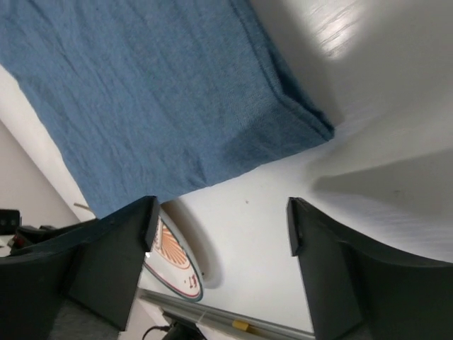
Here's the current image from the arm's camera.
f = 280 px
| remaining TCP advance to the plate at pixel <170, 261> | 2.5 in |
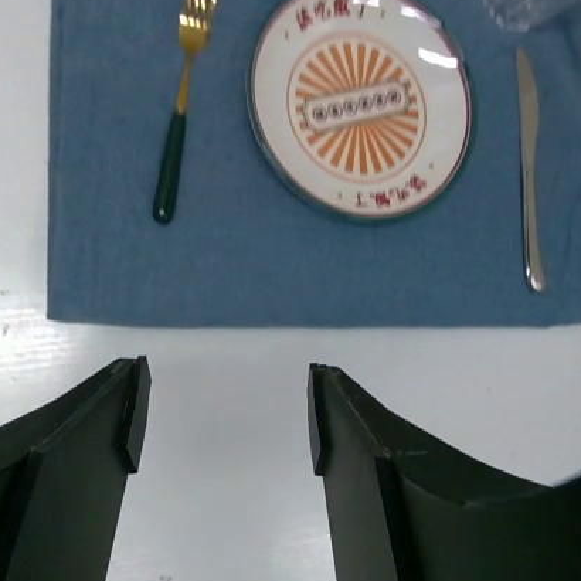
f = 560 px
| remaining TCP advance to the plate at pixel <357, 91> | 13.8 in |
